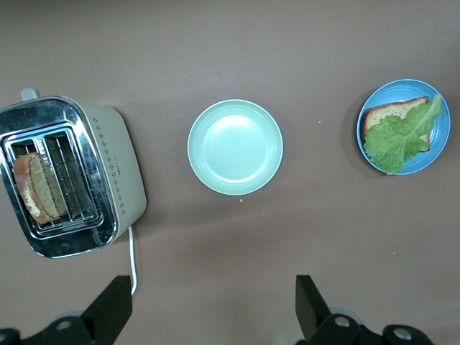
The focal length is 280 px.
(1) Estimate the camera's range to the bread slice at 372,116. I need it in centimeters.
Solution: The distance from the camera to the bread slice at 372,116 is 57.5 centimeters.
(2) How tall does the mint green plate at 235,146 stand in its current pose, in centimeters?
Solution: The mint green plate at 235,146 rises 2.2 centimeters from the table.
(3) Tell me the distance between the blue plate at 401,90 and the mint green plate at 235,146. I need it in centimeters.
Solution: Between the blue plate at 401,90 and the mint green plate at 235,146, the distance is 37.1 centimeters.
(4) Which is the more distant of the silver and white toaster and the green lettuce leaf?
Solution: Out of the silver and white toaster and the green lettuce leaf, the one further from the camera is the green lettuce leaf.
